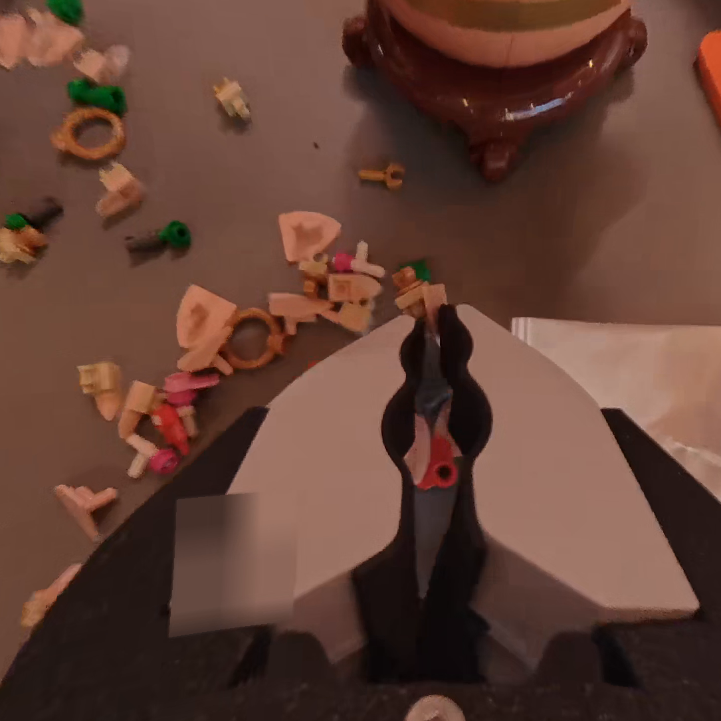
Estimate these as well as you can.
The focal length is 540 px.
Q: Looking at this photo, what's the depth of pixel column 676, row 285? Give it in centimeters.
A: Close to 15.0 cm.
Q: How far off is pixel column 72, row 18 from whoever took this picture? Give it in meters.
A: About 0.201 m.
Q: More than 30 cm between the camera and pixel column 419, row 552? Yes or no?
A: No
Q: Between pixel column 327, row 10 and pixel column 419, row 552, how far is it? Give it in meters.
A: Best guess: 0.182 m.
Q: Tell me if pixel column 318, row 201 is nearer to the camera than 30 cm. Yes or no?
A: Yes
